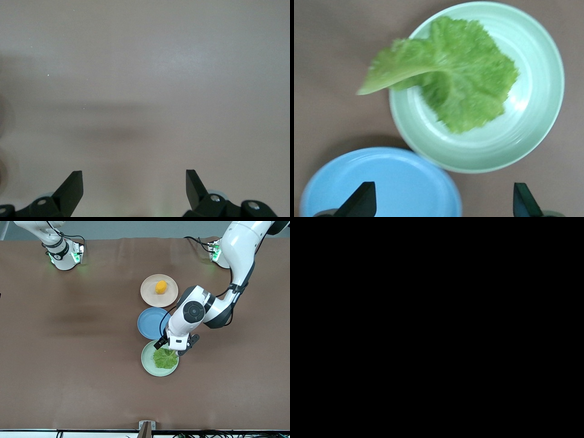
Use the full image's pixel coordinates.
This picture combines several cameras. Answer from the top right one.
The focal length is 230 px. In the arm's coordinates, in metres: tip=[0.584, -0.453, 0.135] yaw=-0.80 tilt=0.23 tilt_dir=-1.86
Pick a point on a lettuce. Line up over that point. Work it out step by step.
Lettuce: at (457, 81)
Going straight down, the gripper lands at: (438, 127)
Offset right in the image ~ 0.023 m
Offset up in the image ~ 0.060 m
Image right, in the arm's axes = (cos(yaw), sin(yaw)) = (cos(-0.80), sin(-0.80)) = (0.697, -0.717)
Image up, in the arm's axes = (-sin(yaw), cos(yaw)) = (0.717, 0.697)
Move = offset right * image right + offset up * image up = 0.023 * (0.697, -0.717) + 0.060 * (0.717, 0.697) = (0.059, 0.025) m
Goal = tip + move = (0.584, -0.453) + (0.059, 0.025) = (0.643, -0.428) m
Distance to move = sqrt(0.059**2 + 0.025**2) = 0.064 m
Lined up before moving (within 0.02 m)? 0.064 >= 0.02, so no
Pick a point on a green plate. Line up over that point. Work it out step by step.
Green plate: at (537, 110)
Going straight down, the gripper lands at: (438, 127)
Offset right in the image ~ 0.123 m
Offset up in the image ~ 0.017 m
Image right, in the arm's axes = (cos(yaw), sin(yaw)) = (cos(-0.80), sin(-0.80)) = (0.697, -0.717)
Image up, in the arm's axes = (-sin(yaw), cos(yaw)) = (0.717, 0.697)
Move = offset right * image right + offset up * image up = 0.123 * (0.697, -0.717) + 0.017 * (0.717, 0.697) = (0.098, -0.076) m
Goal = tip + move = (0.584, -0.453) + (0.098, -0.076) = (0.682, -0.529) m
Distance to move = sqrt(0.098**2 + (-0.076)**2) = 0.124 m
Lined up before moving (within 0.02 m)? 0.124 >= 0.02, so no
